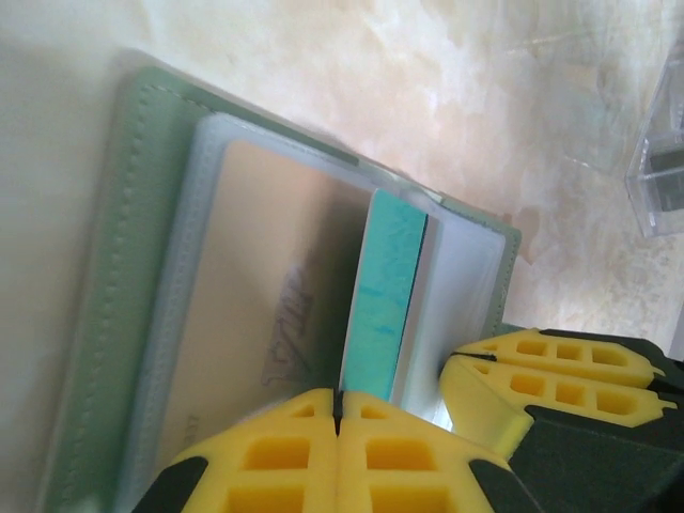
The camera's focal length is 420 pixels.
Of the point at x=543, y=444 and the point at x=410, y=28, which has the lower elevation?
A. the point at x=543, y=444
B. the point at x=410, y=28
B
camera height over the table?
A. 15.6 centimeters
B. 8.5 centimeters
B
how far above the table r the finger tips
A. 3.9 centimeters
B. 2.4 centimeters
B
